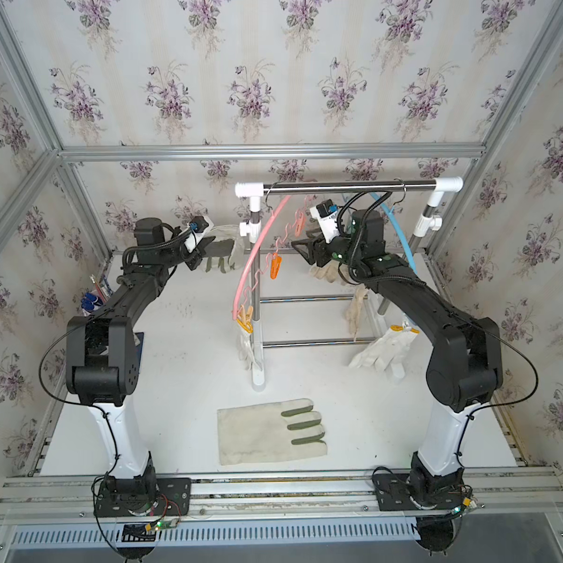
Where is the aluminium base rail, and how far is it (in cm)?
(514, 512), 74.8 cm
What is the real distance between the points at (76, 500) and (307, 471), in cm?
51.7
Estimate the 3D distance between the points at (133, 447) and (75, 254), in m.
0.706
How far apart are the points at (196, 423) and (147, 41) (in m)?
0.960
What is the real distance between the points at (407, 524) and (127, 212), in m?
1.147
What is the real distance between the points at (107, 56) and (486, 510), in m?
1.325
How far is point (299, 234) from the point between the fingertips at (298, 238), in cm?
1.9
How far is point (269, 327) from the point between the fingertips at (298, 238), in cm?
28.4
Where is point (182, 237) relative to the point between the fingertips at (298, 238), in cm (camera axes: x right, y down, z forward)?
-28.7, 0.5, -4.7
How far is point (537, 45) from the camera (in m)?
0.784
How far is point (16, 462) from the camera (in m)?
0.807
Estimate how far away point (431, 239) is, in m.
1.244
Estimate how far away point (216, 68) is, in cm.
83.7
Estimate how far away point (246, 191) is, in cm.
64.9
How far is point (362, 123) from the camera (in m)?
0.950
